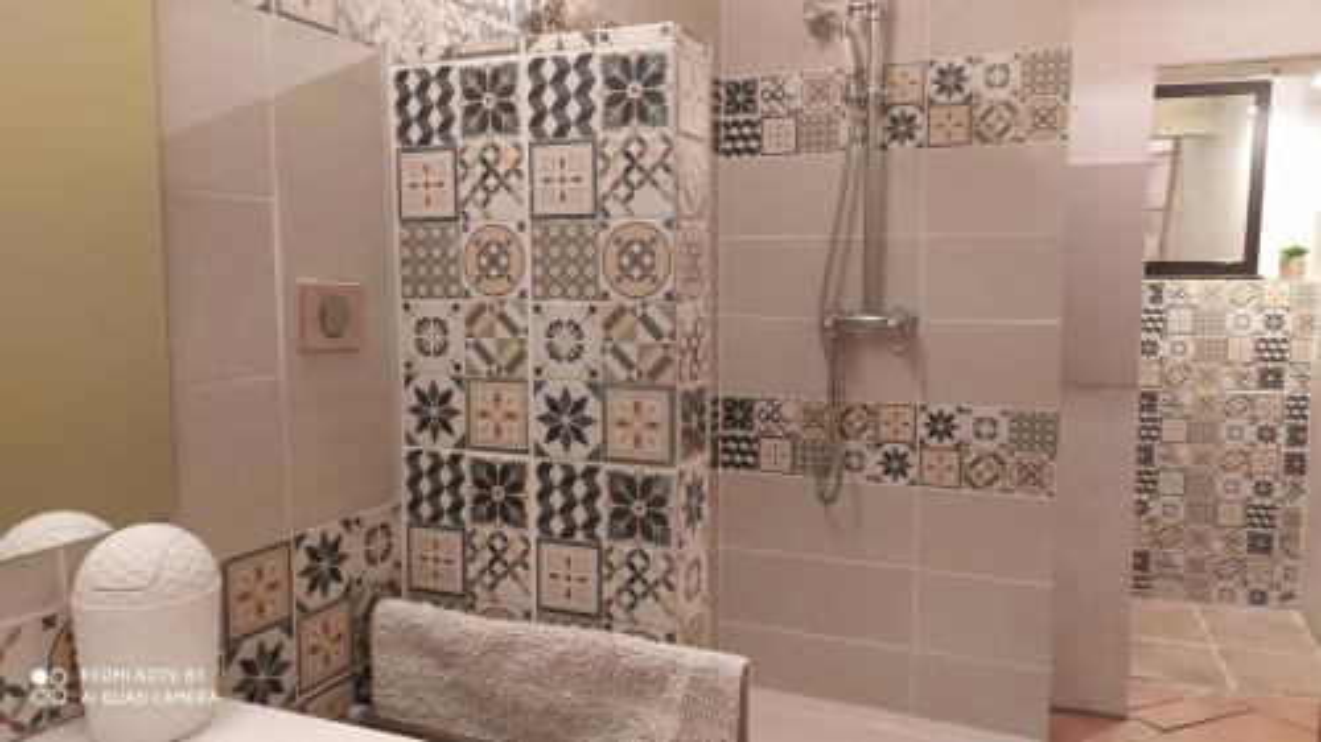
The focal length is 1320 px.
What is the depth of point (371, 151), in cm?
195.6
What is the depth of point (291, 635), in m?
1.84
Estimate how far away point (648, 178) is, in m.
1.80
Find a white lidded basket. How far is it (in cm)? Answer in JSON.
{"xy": [146, 635], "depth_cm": 147.6}
